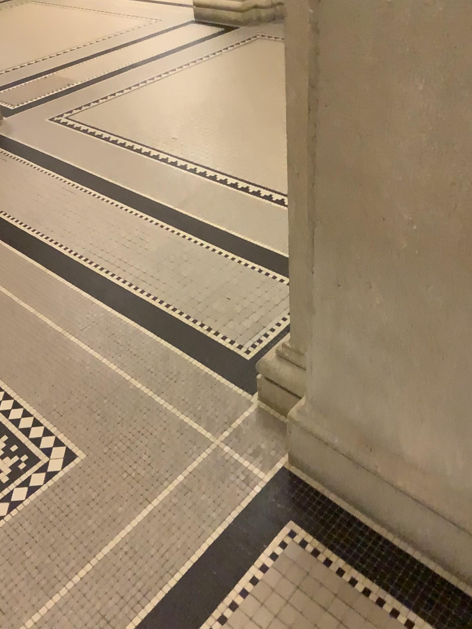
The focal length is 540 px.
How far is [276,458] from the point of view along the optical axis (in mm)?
1645

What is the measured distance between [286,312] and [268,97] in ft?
7.96

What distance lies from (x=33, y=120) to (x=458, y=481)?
151 inches

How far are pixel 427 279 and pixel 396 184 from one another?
7.1 inches

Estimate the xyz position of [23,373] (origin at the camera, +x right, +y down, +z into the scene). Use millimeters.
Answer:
(-785, 219, 2009)

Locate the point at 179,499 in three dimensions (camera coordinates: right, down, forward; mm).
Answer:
(-164, 532, 1574)

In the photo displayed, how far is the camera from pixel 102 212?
2.87 metres

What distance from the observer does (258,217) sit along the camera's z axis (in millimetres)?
2687

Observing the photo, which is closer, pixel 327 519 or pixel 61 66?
pixel 327 519

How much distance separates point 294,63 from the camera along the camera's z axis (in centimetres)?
112

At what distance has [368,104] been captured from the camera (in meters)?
0.85

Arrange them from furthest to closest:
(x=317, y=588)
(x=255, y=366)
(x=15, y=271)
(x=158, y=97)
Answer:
(x=158, y=97), (x=15, y=271), (x=255, y=366), (x=317, y=588)

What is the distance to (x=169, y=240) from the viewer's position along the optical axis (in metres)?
2.60

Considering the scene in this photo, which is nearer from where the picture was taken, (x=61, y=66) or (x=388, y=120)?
(x=388, y=120)

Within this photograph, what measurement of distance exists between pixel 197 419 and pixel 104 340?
558mm

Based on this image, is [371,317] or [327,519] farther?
[327,519]

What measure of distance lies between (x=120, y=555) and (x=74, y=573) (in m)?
0.12

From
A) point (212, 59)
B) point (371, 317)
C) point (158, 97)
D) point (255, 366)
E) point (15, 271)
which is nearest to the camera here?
point (371, 317)

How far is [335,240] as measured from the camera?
1.07m

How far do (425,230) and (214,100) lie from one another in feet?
11.2

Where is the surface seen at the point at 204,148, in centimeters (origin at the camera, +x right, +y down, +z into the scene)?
(-19, -103, 335)

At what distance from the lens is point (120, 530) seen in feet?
4.98

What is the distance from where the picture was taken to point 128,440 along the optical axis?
1745 mm
